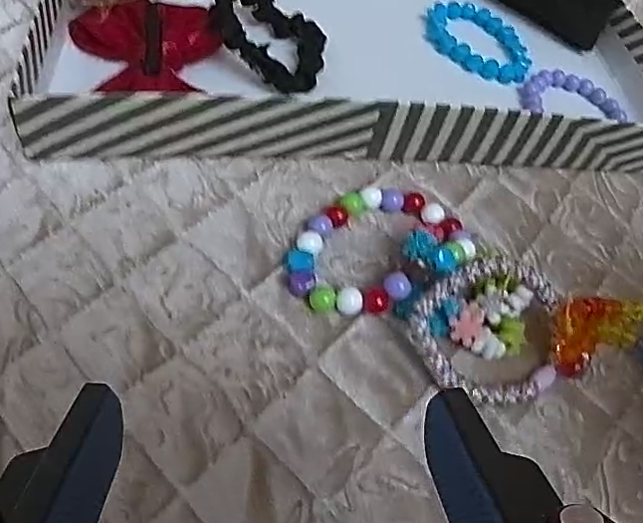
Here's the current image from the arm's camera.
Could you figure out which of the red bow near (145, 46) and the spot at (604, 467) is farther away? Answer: the red bow near (145, 46)
